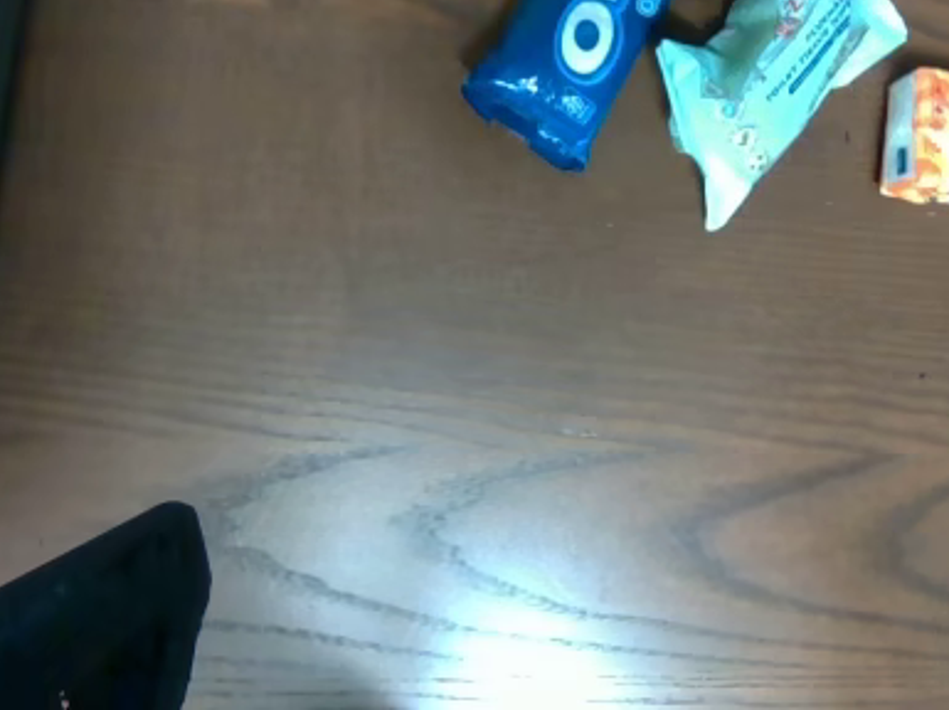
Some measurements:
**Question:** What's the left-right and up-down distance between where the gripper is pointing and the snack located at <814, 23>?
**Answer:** 9.3 cm to the right, 1.9 cm up

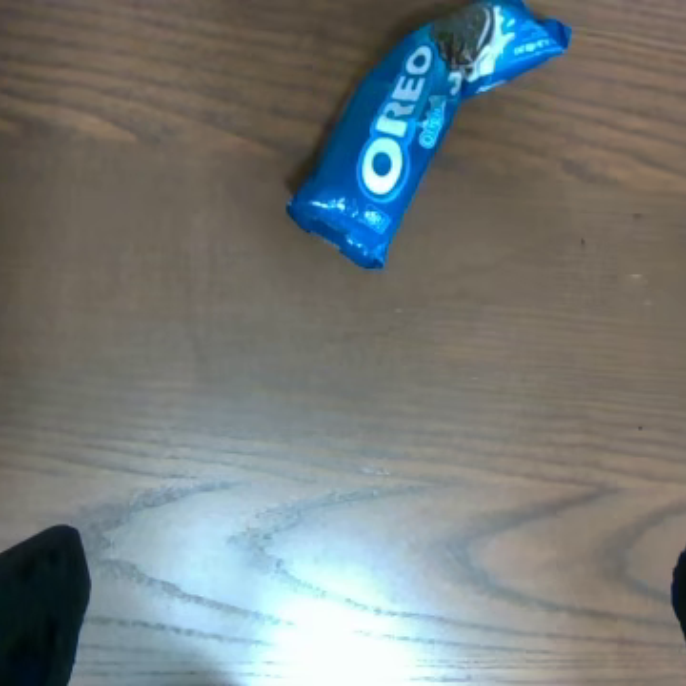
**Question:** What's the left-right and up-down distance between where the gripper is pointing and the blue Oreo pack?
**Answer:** 5.3 cm to the right, 7.0 cm up

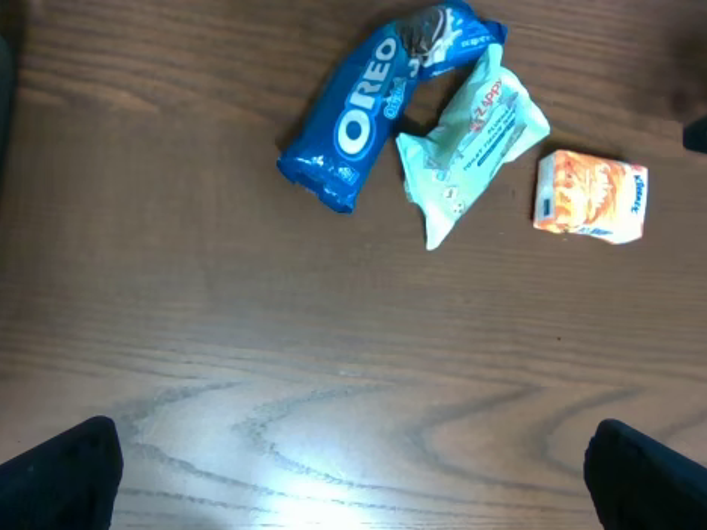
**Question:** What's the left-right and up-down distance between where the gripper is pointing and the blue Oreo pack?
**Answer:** 5.3 cm to the right, 6.7 cm up

